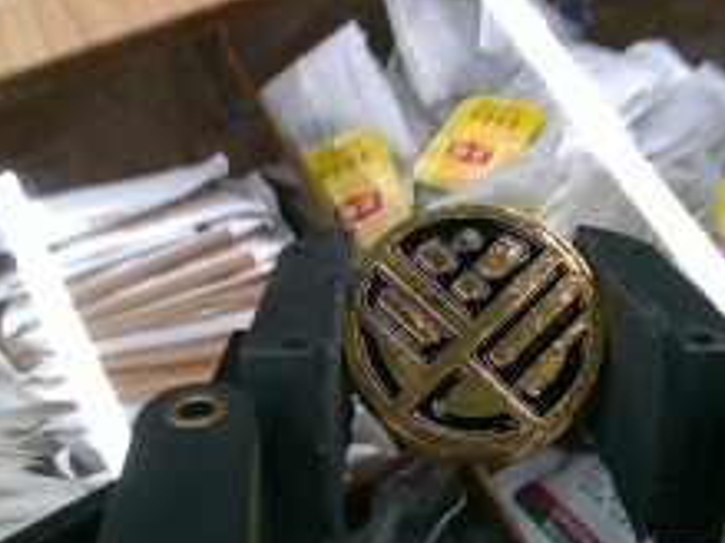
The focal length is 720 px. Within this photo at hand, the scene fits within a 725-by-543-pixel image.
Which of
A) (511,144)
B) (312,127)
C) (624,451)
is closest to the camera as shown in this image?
(624,451)

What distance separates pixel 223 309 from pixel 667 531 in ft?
0.376

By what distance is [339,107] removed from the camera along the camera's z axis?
19.6 centimetres

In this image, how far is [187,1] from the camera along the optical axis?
0.945 feet

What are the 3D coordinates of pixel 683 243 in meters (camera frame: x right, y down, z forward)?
(0.074, -0.006, 0.161)

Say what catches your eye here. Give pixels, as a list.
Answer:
- round black-and-gold knob (471, 332)
- see-through lid (723, 18)

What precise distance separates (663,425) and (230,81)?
0.539 ft

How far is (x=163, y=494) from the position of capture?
5.8cm

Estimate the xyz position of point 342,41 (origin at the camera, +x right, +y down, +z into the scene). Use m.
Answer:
(-0.005, -0.065, 0.201)

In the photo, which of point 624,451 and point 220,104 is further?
point 220,104

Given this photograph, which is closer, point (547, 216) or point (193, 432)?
point (193, 432)

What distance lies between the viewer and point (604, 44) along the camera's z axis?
0.224 m

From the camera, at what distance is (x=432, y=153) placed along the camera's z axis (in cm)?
19.2

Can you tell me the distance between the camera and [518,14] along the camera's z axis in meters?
0.215

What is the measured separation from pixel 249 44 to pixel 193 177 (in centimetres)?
4.4

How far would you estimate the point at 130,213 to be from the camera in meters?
0.186

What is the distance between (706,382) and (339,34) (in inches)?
6.33

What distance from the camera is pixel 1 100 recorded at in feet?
0.600
